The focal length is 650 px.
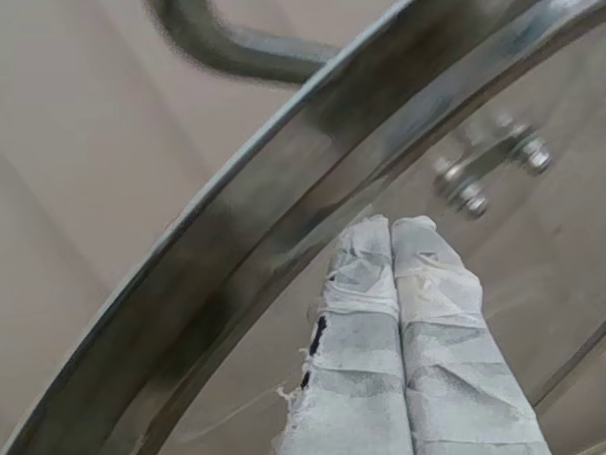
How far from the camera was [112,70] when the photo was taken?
0.993 feet

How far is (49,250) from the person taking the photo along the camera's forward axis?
0.304 meters

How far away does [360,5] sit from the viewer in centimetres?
33.7

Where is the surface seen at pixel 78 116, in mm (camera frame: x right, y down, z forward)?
(-99, -49, 300)

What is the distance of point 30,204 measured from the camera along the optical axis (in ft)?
0.980

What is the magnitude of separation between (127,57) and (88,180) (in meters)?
0.058

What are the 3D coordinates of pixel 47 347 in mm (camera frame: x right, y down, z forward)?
(-119, 57, 309)

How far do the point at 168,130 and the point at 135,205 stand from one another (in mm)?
39

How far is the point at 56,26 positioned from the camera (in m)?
0.293

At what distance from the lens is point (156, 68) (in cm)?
30.9

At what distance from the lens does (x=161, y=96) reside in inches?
12.26

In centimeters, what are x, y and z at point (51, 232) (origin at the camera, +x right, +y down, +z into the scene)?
(-11.4, 0.3, 30.3)

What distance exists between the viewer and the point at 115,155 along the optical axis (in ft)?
1.011

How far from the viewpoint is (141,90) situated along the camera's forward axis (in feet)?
1.010
